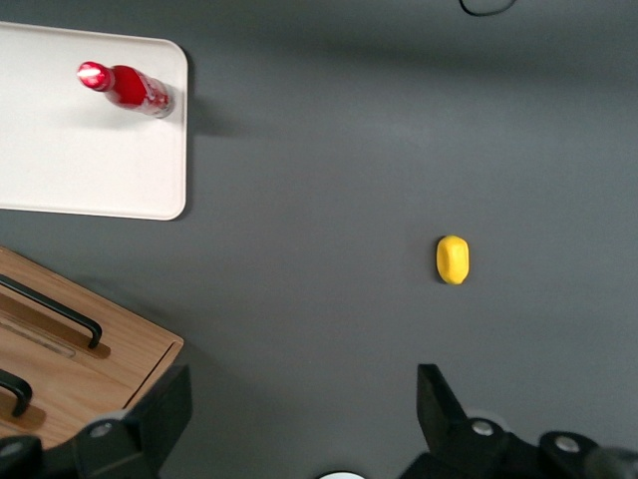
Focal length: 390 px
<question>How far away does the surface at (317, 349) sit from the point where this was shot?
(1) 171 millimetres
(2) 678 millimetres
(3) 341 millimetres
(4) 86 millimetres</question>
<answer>2</answer>
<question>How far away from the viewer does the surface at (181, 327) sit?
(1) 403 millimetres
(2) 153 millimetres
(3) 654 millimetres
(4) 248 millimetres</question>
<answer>3</answer>
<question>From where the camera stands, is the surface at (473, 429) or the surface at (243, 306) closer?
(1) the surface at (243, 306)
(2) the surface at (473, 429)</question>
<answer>2</answer>
